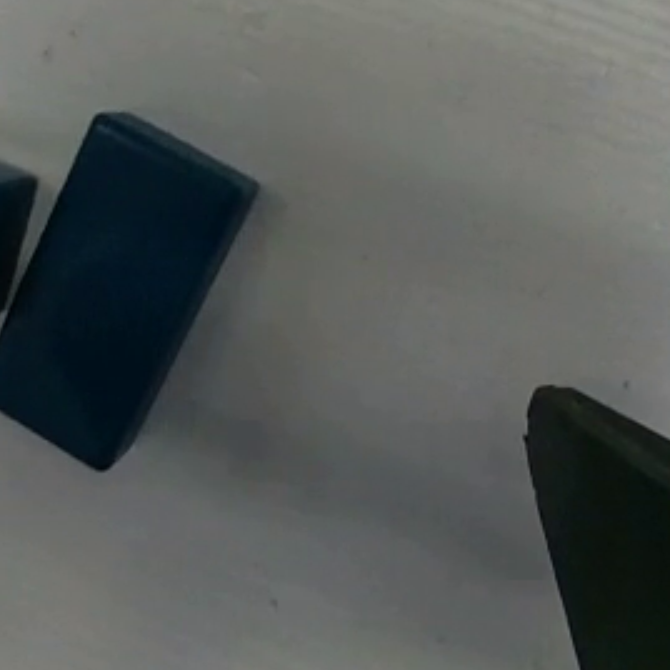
Q: What's the overall length of the dark blue block at x=146, y=216, in centimeters? Number only.
A: 6.0
Q: Please work out how wide the dark blue block at x=146, y=216 is. (Unit: centimeters) Number only.
A: 3.1
